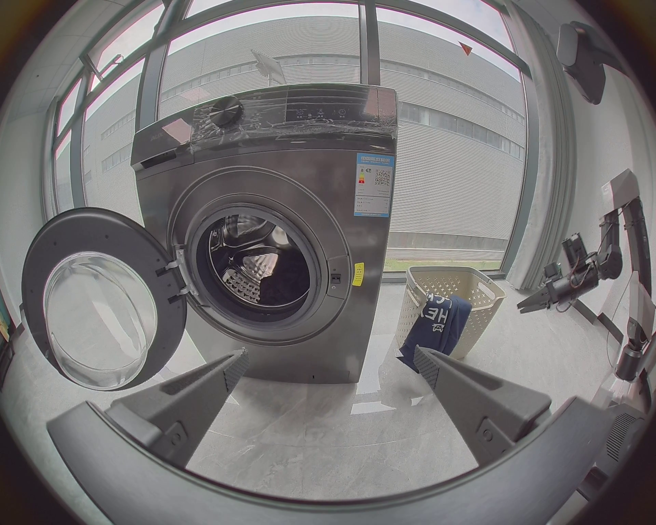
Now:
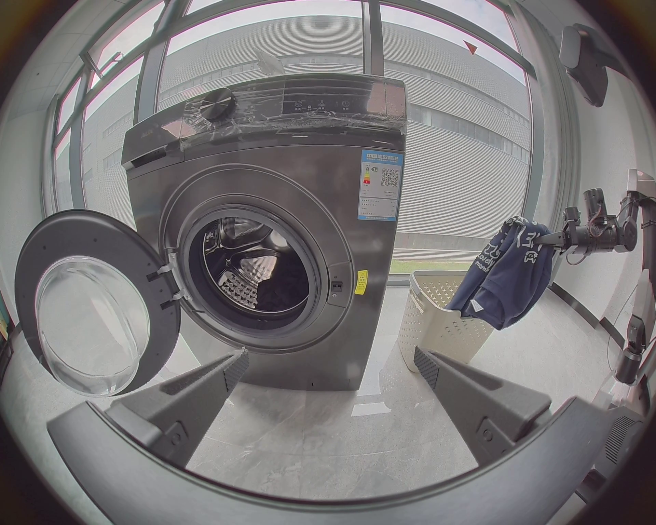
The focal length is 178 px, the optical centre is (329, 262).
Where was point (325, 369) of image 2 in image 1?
[325, 361]
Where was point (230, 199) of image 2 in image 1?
[236, 198]
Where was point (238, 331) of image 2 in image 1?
[242, 324]
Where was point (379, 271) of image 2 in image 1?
[374, 265]
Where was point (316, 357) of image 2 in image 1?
[316, 348]
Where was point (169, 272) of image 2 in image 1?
[177, 268]
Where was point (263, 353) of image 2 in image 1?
[266, 346]
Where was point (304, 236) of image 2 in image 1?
[305, 231]
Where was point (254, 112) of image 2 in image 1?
[260, 120]
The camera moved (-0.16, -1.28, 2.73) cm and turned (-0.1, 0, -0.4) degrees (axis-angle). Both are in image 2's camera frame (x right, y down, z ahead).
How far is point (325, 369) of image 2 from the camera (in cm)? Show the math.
In image 1: (325, 361)
Lens distortion: too large to triangulate
Depth by eye ≈ 47.5 cm
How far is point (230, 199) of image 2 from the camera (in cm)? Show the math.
In image 1: (236, 198)
Lens distortion: too large to triangulate
Depth by eye ≈ 27.8 cm
